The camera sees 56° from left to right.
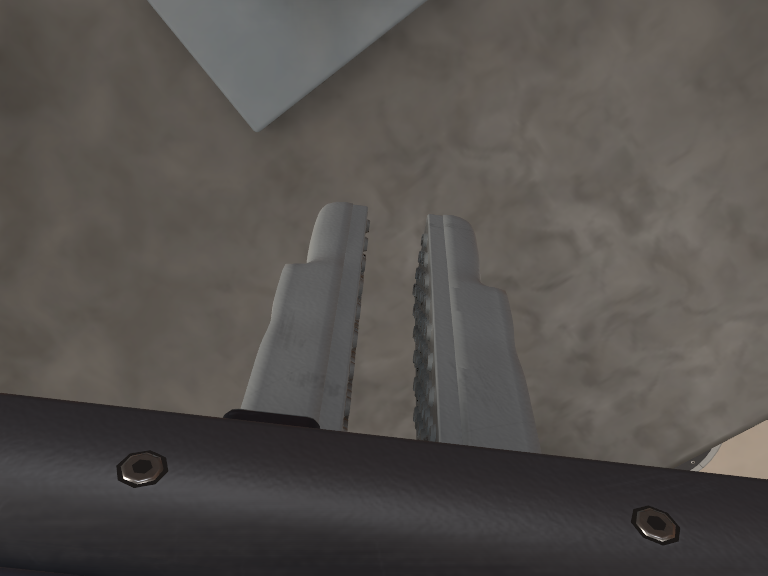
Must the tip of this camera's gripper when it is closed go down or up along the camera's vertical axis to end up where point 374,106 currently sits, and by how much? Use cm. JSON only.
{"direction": "up", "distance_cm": 10.7}

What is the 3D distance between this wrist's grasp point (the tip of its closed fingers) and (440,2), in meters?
0.319

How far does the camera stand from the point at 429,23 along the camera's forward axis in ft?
1.449

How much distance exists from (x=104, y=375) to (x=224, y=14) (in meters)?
0.284

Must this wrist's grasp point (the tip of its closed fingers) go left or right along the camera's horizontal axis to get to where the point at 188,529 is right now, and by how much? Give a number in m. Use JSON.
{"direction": "left", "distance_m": 0.019}

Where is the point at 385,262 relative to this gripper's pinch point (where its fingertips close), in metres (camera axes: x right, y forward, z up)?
(-0.001, 0.345, 0.009)

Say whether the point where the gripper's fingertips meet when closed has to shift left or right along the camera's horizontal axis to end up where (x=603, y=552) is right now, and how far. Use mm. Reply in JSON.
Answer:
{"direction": "right", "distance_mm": 19}

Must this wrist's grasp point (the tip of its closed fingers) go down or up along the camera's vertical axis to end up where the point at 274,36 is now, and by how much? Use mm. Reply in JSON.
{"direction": "up", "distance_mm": 141}

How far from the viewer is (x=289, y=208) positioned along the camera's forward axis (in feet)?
1.617

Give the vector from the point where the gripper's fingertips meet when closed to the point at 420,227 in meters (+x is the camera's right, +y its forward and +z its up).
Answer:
(0.023, 0.333, 0.032)

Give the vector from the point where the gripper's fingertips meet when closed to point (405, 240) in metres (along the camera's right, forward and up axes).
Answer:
(0.013, 0.338, 0.024)

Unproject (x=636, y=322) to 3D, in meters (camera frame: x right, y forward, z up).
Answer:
(0.182, 0.525, -0.025)

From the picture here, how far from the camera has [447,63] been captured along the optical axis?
1.481 feet

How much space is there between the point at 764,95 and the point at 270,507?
483 mm

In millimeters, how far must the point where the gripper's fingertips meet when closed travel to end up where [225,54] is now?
319

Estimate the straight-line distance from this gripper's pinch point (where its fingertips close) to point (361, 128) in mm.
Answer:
320

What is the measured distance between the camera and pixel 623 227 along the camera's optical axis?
0.495 metres

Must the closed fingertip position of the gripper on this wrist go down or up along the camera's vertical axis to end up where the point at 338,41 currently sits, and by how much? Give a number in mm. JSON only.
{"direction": "up", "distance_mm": 138}

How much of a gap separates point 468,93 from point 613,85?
0.090 metres

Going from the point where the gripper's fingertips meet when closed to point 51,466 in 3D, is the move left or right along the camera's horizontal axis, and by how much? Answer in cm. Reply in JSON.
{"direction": "left", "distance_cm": 3.3}
